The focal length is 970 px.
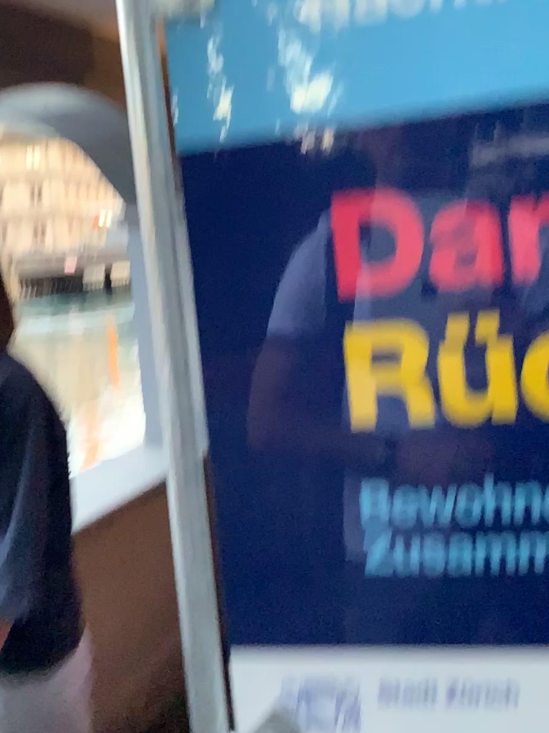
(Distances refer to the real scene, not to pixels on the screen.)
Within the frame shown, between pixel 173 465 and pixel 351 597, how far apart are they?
165 millimetres

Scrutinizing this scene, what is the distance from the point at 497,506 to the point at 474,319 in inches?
5.3

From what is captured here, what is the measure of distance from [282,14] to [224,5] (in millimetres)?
48

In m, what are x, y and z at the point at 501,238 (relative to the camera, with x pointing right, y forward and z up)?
(0.16, 0.68, 0.09)

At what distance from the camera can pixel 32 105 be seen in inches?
109

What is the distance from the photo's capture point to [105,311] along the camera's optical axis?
375cm

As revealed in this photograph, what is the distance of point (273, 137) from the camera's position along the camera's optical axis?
710 millimetres

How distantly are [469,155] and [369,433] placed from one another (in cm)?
21

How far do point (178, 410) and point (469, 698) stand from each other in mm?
296

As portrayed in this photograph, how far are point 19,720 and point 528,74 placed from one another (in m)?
1.40

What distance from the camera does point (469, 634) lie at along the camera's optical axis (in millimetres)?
733

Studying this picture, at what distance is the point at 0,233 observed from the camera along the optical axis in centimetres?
291

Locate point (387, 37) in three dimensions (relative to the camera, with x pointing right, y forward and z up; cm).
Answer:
(8, 68, 24)

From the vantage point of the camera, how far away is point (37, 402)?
1.62m

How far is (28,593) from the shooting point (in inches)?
57.9

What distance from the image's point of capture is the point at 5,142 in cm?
278

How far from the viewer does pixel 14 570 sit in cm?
149

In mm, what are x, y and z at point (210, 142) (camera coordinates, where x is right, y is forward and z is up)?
(-48, 714, 168)
